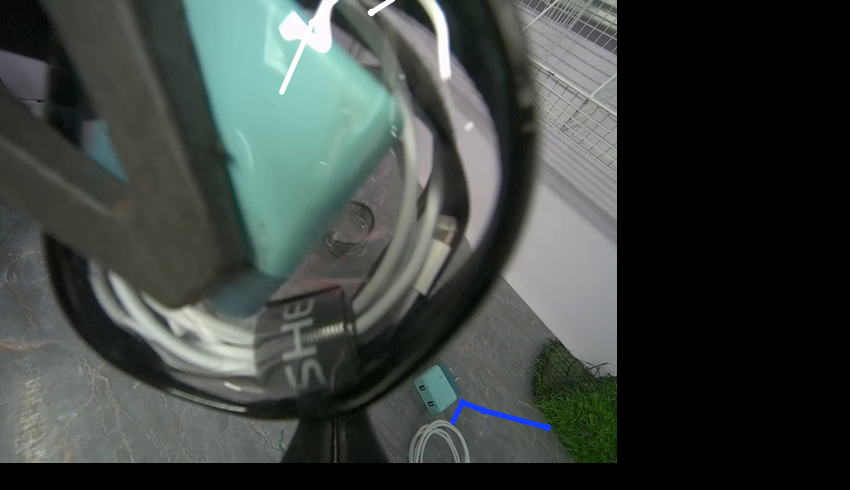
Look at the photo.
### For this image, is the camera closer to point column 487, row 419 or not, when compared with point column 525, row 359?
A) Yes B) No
A) Yes

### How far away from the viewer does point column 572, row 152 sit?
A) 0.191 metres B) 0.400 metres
B) 0.400 metres

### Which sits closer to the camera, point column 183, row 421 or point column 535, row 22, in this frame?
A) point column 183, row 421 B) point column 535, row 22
A) point column 183, row 421

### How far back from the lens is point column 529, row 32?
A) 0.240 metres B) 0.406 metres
B) 0.406 metres

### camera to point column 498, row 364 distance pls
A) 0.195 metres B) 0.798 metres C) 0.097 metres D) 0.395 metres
D) 0.395 metres

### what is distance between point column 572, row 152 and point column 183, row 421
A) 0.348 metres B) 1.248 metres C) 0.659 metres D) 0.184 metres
C) 0.659 metres

